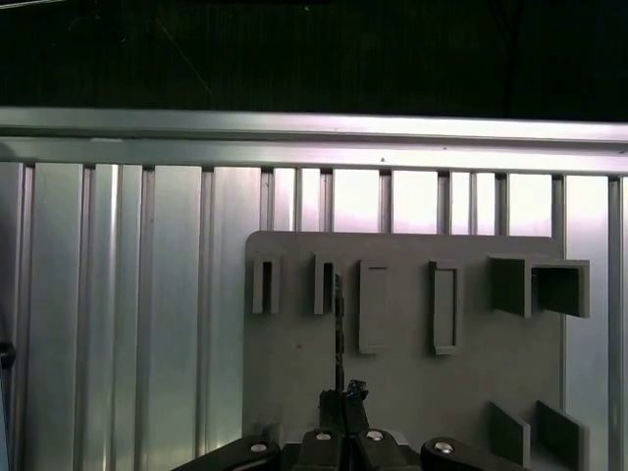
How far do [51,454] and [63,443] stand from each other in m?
0.011

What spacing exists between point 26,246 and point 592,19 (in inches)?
55.16

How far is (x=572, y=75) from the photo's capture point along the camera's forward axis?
1.059 meters

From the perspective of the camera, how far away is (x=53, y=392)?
25.0cm

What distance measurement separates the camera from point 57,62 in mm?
1015

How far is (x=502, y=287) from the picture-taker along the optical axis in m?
0.240

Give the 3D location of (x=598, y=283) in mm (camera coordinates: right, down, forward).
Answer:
(193, 29, 261)

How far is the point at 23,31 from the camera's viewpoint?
3.312 ft

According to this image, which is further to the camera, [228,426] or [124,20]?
[124,20]

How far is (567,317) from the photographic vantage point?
25.9 cm

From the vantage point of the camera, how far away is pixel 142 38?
3.355ft

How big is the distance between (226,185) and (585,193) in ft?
0.798

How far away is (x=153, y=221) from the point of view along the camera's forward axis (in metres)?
0.253

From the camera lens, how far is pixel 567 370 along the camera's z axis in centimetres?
25.8

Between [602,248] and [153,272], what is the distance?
0.302 m

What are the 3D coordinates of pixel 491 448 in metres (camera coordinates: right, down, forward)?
(0.115, 0.136, 0.250)

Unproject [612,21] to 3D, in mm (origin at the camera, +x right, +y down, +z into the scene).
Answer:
(828, -606, 1068)

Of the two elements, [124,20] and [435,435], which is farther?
[124,20]

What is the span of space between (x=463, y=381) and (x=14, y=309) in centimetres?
29.5

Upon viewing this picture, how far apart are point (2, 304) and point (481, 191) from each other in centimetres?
32.2

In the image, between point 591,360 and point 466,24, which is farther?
point 466,24
